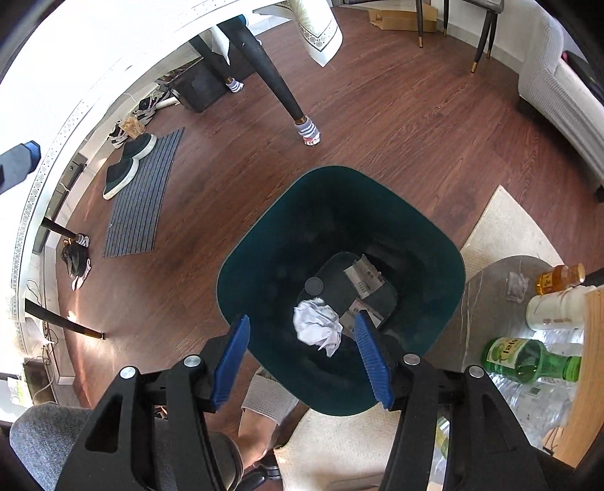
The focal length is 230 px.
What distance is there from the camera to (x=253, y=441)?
33.2 cm

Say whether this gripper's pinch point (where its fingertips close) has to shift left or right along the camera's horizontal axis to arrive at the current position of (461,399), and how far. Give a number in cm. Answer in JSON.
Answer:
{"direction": "right", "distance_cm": 5.4}

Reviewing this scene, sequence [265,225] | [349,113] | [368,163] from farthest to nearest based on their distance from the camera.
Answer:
[349,113] → [368,163] → [265,225]

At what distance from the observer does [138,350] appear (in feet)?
1.889

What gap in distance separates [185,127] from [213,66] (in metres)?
0.298

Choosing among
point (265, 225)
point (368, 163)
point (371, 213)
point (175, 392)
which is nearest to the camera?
point (175, 392)

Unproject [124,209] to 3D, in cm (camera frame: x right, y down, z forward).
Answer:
(-76.0, -19.5, 76.6)

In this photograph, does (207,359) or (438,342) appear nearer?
(207,359)

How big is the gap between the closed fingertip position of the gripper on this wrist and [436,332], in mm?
145

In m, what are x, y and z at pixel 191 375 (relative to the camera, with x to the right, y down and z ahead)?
(-0.038, 0.042, 0.066)

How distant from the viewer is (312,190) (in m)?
0.278

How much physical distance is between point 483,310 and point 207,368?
1.336ft

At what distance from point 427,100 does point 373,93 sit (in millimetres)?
195

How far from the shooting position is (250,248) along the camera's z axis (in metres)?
0.268

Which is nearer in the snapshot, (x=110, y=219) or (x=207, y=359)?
(x=207, y=359)

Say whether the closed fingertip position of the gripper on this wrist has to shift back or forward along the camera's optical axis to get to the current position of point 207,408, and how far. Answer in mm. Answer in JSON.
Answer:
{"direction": "back", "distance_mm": 69}

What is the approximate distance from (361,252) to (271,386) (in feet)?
1.113

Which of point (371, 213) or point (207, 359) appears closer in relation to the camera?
point (207, 359)

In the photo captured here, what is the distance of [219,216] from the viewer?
61.8 cm

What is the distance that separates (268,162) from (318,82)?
0.421 meters

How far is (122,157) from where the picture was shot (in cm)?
79.2

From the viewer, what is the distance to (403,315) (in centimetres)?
37.0

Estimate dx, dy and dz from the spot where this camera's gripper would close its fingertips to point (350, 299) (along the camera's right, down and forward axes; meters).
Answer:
(0.102, 0.059, 0.347)

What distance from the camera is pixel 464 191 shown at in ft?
1.567

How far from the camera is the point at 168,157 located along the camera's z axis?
2.521ft

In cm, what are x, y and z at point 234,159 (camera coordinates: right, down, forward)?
(-20.9, -29.9, 66.6)

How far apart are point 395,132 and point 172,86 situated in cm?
83.0
